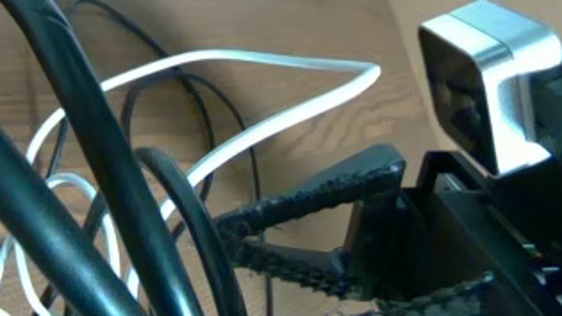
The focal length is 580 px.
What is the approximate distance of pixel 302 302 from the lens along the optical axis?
1.880 ft

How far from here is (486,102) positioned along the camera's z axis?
164mm

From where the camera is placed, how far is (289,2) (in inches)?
28.78

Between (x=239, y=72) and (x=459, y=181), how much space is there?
1.310 ft

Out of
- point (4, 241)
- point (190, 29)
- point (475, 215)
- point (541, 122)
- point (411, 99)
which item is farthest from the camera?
point (411, 99)

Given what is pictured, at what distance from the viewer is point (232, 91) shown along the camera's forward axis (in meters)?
0.575

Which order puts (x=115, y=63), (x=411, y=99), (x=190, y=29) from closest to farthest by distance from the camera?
(x=115, y=63)
(x=190, y=29)
(x=411, y=99)

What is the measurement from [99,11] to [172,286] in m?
0.429

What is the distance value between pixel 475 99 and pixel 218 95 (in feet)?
1.334

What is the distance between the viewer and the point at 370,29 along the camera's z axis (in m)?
0.930

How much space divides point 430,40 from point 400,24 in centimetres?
87.4

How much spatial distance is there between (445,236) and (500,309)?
46 mm

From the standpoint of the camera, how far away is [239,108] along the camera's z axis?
0.580 m

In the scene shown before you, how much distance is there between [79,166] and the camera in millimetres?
398

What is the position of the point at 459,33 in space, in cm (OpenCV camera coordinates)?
(5.3, -3.7, 17.6)

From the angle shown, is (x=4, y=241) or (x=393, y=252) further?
(x=4, y=241)

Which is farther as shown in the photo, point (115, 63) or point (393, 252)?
point (115, 63)

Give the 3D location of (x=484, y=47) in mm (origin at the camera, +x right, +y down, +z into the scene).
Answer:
(56, -31, 164)

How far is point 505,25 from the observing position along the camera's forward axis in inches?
6.75

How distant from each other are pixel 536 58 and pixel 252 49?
0.490 meters

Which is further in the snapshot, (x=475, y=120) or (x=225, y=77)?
(x=225, y=77)

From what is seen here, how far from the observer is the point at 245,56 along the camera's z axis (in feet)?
1.993

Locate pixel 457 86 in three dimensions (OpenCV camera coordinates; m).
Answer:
(0.053, -0.022, 0.178)
